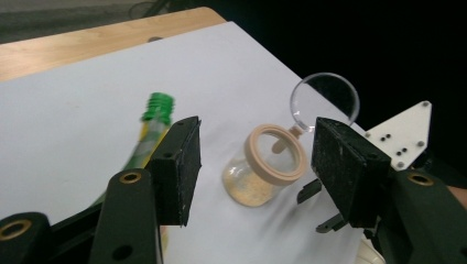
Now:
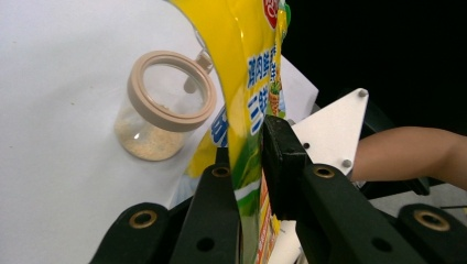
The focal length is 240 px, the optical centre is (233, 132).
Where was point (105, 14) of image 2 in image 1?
[215, 91]
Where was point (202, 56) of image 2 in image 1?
[294, 128]
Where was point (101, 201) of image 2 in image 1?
[214, 234]
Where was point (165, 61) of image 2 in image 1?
[269, 131]
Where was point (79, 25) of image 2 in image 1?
[200, 100]
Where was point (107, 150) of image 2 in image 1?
[217, 194]
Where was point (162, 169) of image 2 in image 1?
[255, 214]
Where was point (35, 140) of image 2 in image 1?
hidden
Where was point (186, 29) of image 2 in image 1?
[270, 99]
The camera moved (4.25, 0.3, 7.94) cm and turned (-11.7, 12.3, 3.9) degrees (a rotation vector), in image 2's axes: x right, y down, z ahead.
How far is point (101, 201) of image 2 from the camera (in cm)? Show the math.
Same point in image 1: (214, 234)
Lens distortion: small
Corrected for the turn = (214, 234) rotated by (11.7, -12.3, -3.9) degrees = (169, 185)
Shift in x = 169 - 101 = 68 px
Pixels from centre = 169 - 233 = -64 px
Depth = (focal length · move right - pixels from centre · move ahead) / shift = (240 · 4.25 - (-64) · 7.94) / 68 = (1020 - (-508.16)) / 68 = 1528.16 / 68 = 22.5 cm
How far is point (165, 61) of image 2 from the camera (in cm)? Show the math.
Same point in image 1: (269, 131)
Lens distortion: small
Corrected for the turn = (269, 131) rotated by (11.7, -12.3, -3.9) degrees = (215, 81)
Shift in x = 215 - 165 = 50 px
Pixels from centre = 215 - 233 = -18 px
Depth = (focal length · move right - pixels from centre · move ahead) / shift = (240 · 4.25 - (-18) · 7.94) / 50 = (1020 - (-142.92)) / 50 = 1162.92 / 50 = 23.3 cm
